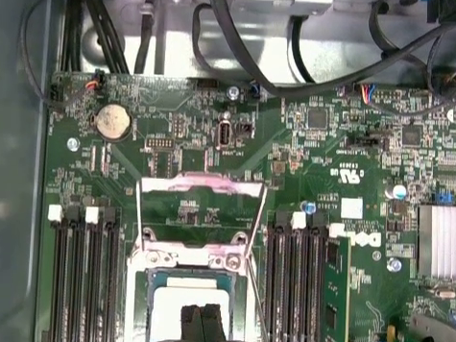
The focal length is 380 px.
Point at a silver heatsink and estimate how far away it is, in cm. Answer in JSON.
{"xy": [451, 232], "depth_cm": 21.8}
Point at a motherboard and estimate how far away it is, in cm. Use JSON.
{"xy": [324, 217], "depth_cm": 22.9}
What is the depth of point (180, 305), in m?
0.215
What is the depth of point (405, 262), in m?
0.228
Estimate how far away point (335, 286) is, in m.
0.207
